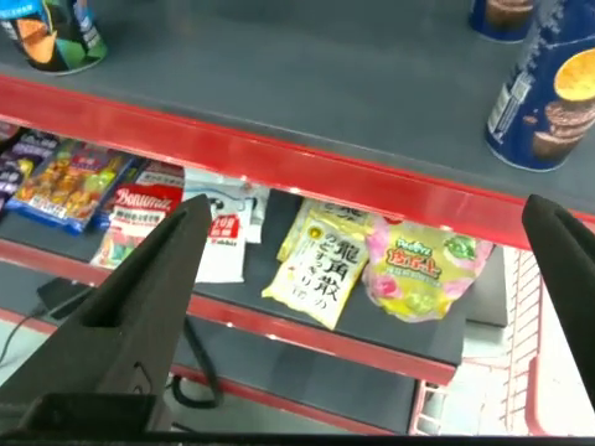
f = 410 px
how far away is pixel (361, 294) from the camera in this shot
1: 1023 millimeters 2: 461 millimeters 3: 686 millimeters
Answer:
3
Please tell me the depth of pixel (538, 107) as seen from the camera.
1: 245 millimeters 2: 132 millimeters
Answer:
1
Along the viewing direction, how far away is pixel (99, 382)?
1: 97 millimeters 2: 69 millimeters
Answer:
2
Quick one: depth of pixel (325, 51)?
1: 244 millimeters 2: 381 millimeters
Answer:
2
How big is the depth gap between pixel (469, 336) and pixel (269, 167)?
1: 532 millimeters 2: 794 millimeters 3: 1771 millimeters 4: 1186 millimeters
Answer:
2
